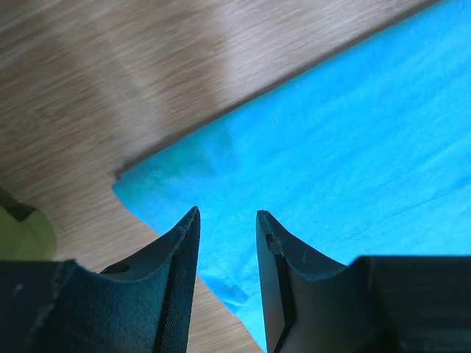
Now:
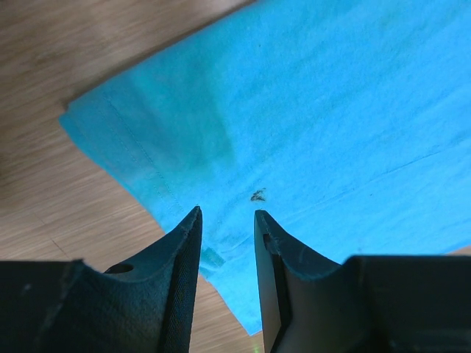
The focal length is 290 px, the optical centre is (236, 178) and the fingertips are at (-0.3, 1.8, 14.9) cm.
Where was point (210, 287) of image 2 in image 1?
[235, 319]
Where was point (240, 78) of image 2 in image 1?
[259, 147]
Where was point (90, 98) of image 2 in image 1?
[138, 171]
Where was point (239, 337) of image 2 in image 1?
out of view
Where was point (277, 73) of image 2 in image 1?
[291, 141]
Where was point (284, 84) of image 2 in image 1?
[297, 149]
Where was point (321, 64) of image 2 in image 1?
[328, 131]
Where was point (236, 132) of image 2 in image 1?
[257, 189]
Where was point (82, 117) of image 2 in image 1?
[131, 184]
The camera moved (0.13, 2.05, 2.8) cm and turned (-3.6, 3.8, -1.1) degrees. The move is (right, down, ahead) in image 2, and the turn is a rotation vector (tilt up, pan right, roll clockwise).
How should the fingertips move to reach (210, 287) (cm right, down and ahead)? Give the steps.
Match in image 1: (235, 319)
Lens distortion: small
Corrected for the turn = (235, 319) rotated by (3.6, -3.8, 1.1) degrees = (214, 297)
Shift in y = 297 − 287 = 10 px
Pixels from centre = 297 − 178 = 119 px
Depth = (focal length × move down − pixels from centre × move ahead) ÷ shift = (290 × 2.05 − 119 × 2.8) ÷ 10 = (594.5 − 333.2) ÷ 10 = 261.3 ÷ 10 = 26.1 cm
Right of the camera ≈ -2.3 cm
Down from the camera ≈ 10.0 cm
Offset = (right, down, depth) − fingertips = (-2.3, 10.0, 26.1) − (-0.3, 1.8, 14.9) = (-2.0, 8.2, 11.2) cm
Between the fingers? no
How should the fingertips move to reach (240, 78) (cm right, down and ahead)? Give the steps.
Match in image 1: (259, 147)
Lens distortion: small
Corrected for the turn = (259, 147) rotated by (3.6, -3.8, 1.1) degrees = (241, 129)
Shift in y = 129 − 78 = 51 px
Pixels from centre = 129 − 178 = -49 px
Depth = (focal length × move down − pixels from centre × move ahead) ÷ shift = (290 × 2.05 − (-49) × 2.8) ÷ 51 = (594.5 − (-137.2)) ÷ 51 = 731.7 ÷ 51 = 14.3 cm
Right of the camera = (x − centre x) × depth ÷ focal length = (240 − 236) × 14.3 ÷ 290 = 0.2 cm
Down from the camera = (y − centre y) × depth ÷ focal length = (78 − 178) × 14.3 ÷ 290 = -4.9 cm
Offset = (right, down, depth) − fingertips = (0.2, -4.9, 14.3) − (-0.3, 1.8, 14.9) = (0.5, -6.7, -0.6) cm
Between the fingers? no
